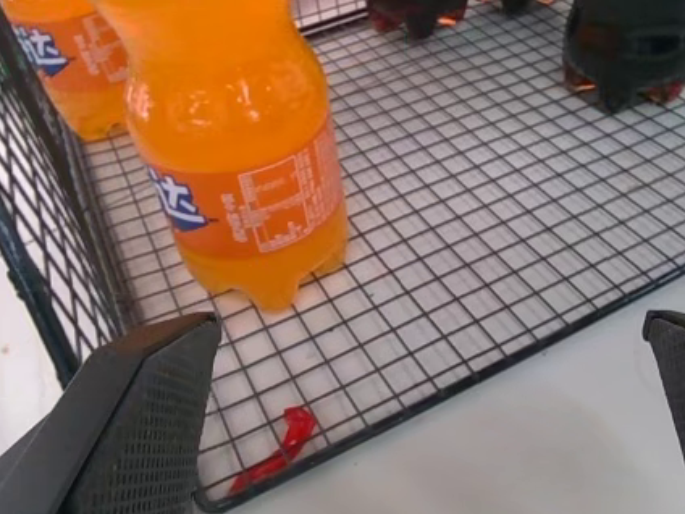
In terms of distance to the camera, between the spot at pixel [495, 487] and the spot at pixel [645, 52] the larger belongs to the spot at pixel [645, 52].
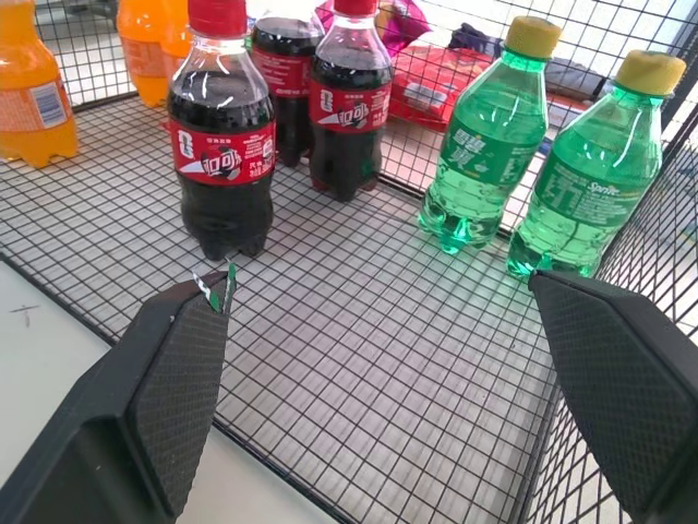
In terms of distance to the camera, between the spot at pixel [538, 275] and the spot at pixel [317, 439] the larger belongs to the spot at pixel [317, 439].
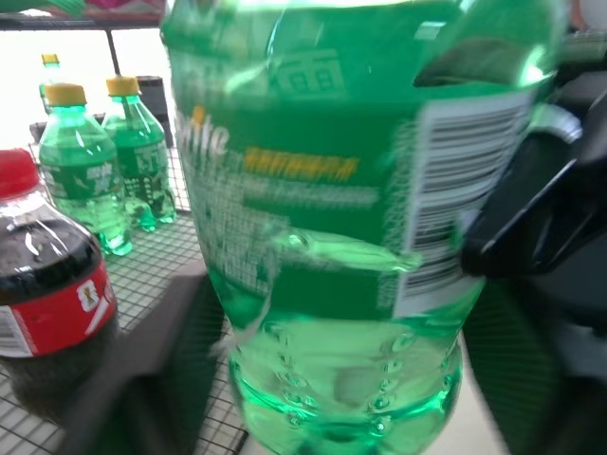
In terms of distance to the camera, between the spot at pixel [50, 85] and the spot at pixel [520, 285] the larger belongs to the spot at pixel [50, 85].
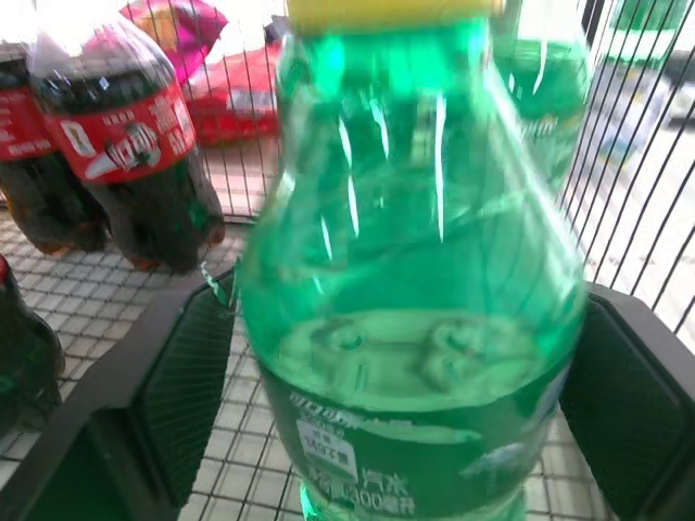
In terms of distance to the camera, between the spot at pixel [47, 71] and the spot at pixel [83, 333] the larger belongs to the spot at pixel [83, 333].
